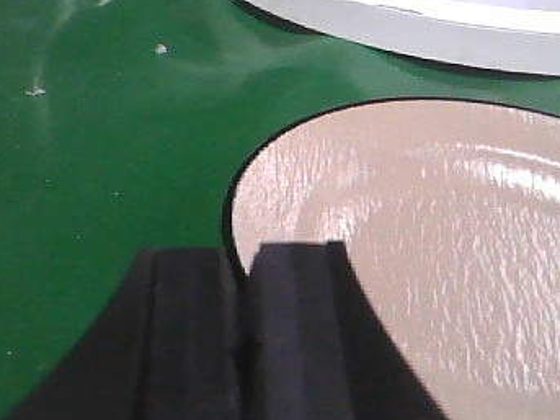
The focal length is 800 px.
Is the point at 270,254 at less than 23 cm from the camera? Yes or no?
Yes.
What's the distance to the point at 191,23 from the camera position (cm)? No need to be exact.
60
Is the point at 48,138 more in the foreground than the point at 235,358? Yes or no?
No.
